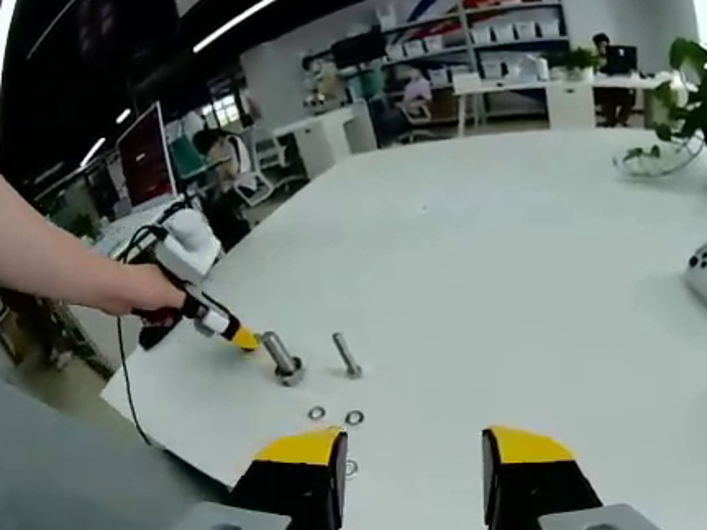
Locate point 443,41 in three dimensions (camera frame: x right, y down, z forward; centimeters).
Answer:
(132.2, -362.2, 461.6)

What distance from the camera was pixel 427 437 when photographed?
0.901 ft

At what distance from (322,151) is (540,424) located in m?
3.704

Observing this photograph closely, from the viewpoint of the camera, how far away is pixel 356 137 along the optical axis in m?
4.076

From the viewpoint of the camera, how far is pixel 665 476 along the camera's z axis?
0.474 feet

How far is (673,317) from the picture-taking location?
258 mm

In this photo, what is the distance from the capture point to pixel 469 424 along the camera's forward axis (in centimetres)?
27.0

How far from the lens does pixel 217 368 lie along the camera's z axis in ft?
1.512

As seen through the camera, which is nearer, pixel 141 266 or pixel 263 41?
pixel 141 266

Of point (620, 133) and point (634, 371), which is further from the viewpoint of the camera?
point (620, 133)

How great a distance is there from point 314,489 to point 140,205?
3.484 ft

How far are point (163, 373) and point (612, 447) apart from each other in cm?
60.6

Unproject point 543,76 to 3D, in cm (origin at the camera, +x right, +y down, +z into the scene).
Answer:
(170.1, -180.1, 253.0)

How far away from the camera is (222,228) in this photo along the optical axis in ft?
8.306

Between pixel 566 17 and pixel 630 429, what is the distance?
5.789 metres

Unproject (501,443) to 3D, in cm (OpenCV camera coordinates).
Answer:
(4.2, 5.3, 8.6)

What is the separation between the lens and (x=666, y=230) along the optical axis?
375 millimetres

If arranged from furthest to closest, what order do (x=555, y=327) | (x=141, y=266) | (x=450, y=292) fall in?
(x=450, y=292) > (x=141, y=266) > (x=555, y=327)

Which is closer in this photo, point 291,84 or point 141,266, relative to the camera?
point 141,266

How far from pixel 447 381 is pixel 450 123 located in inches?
182.59

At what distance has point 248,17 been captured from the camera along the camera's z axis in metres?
4.711

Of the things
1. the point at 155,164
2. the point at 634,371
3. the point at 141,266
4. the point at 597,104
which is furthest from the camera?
the point at 597,104

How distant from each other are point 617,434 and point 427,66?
232.81 inches
